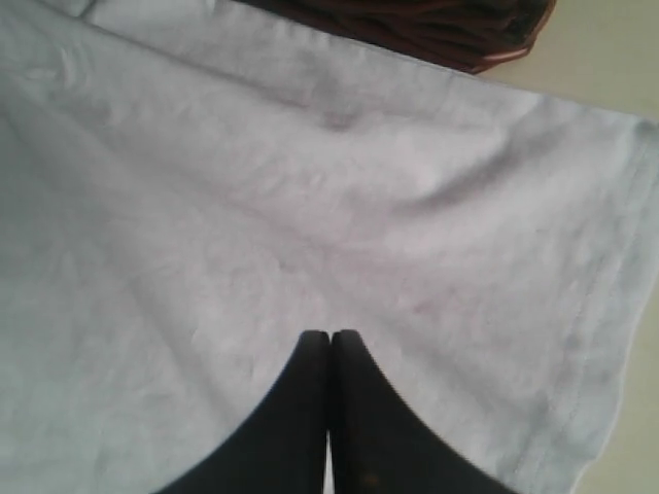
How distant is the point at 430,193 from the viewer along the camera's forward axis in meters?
0.219

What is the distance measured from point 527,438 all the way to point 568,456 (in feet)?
0.050

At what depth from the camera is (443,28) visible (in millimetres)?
207

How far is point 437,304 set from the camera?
0.209 metres

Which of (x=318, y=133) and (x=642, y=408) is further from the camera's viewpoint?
(x=318, y=133)

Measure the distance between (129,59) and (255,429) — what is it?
23.2 centimetres

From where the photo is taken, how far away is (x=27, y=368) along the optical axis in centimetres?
22.9

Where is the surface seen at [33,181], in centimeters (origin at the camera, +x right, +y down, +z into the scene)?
(-14.2, -2.2, 24.9)

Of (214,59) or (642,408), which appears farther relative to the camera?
(214,59)

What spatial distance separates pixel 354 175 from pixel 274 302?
66 millimetres

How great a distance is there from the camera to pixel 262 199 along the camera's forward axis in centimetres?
23.0

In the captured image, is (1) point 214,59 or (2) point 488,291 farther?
(1) point 214,59

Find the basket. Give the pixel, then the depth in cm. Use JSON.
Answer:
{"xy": [432, 26], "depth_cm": 20.8}

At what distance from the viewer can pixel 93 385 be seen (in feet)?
0.731

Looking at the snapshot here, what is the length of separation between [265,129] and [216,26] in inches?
2.43

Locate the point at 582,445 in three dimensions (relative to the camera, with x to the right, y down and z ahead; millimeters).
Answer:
(95, 81, 190)

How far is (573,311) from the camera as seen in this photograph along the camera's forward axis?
20.1cm

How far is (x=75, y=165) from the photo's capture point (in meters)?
0.248
